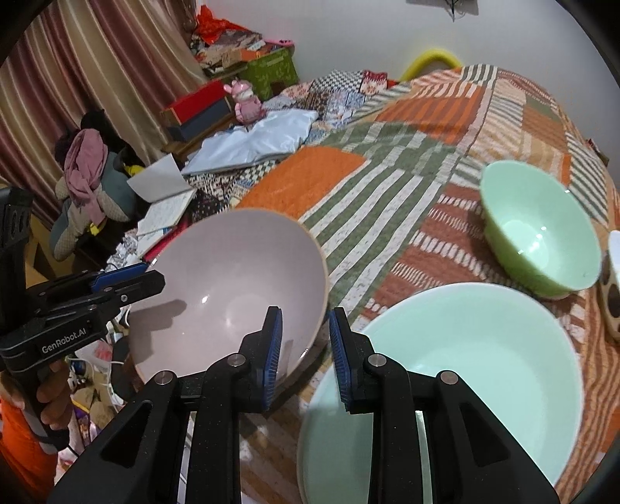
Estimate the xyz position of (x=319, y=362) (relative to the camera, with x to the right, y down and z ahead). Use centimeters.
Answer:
(1.1, 7.1, 15.2)

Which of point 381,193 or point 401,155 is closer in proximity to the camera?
point 381,193

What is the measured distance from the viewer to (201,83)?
1197mm

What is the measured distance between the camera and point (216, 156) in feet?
2.19

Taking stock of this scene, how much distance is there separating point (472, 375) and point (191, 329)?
0.19 meters

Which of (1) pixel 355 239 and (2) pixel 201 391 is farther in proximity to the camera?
(1) pixel 355 239

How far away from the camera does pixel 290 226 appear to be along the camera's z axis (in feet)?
0.49

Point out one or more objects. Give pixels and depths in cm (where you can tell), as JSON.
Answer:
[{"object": "mint-green plate", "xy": [484, 371], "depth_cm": 10.5}, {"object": "green bowl", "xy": [538, 232]}]

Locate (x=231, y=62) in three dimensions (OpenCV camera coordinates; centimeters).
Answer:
(-42.9, -116.7, 103.3)

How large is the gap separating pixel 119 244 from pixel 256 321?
0.74 metres

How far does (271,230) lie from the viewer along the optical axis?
0.16 metres

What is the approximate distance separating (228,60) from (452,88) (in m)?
1.32

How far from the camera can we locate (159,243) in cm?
55.7

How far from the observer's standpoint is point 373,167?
271 millimetres

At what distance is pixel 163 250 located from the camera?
0.16 m

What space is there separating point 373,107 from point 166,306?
1.926 feet

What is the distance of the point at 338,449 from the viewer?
0.10 meters

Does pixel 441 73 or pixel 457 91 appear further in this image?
pixel 441 73
